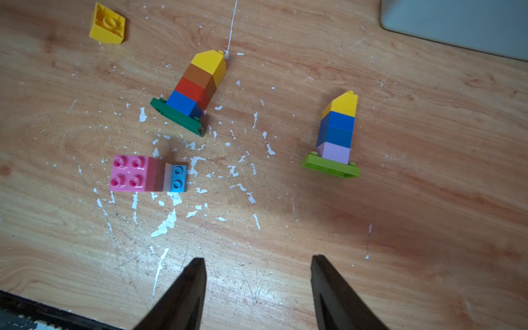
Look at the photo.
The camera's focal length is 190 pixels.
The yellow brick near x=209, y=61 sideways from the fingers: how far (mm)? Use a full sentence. The left/right displacement of the yellow brick near x=209, y=61 relative to the tool tip is 63 millimetres to the left.
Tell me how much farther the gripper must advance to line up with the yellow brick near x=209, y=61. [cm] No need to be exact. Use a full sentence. The approach-axis offset between the TCP and the yellow brick near x=209, y=61 is 20 centimetres.
